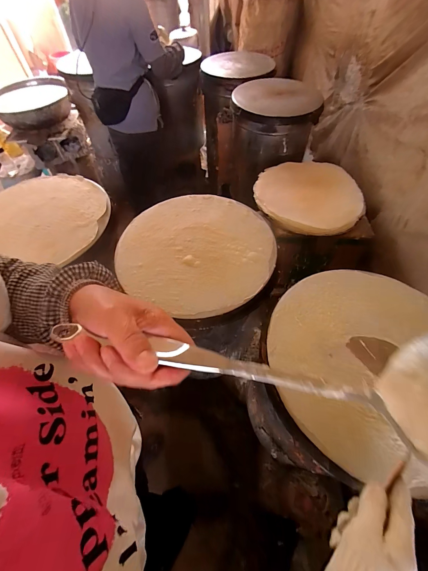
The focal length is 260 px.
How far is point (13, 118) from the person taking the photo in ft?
5.631

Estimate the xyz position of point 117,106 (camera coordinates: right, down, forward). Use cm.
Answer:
(-47.6, -88.7, 126.0)

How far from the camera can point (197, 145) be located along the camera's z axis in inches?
73.73

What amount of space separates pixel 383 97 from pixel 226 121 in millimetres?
712

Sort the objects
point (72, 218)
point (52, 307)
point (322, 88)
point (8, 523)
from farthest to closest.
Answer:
point (322, 88)
point (72, 218)
point (52, 307)
point (8, 523)

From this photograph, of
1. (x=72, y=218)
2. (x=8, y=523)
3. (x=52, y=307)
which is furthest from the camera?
(x=72, y=218)

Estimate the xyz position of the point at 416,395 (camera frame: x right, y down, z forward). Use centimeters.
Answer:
(15.2, 8.2, 19.6)

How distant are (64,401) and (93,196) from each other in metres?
0.638

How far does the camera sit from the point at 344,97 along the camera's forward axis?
46.90 inches

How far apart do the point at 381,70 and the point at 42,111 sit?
2010 millimetres

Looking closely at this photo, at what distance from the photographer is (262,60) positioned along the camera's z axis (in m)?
1.382

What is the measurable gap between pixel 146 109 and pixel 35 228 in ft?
3.392

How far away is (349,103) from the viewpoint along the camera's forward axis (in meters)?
1.170

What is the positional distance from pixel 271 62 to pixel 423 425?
5.896 feet

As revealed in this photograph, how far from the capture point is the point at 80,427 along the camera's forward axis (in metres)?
0.280

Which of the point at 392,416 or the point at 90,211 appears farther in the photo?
the point at 90,211

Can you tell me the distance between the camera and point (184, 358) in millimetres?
205

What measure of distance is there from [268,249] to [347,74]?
113.6cm

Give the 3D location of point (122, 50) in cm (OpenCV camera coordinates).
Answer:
(-42.8, -109.9, 118.3)

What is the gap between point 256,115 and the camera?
1055 millimetres

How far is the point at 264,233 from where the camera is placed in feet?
2.133

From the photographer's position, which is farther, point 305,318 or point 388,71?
point 388,71

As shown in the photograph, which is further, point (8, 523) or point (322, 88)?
point (322, 88)
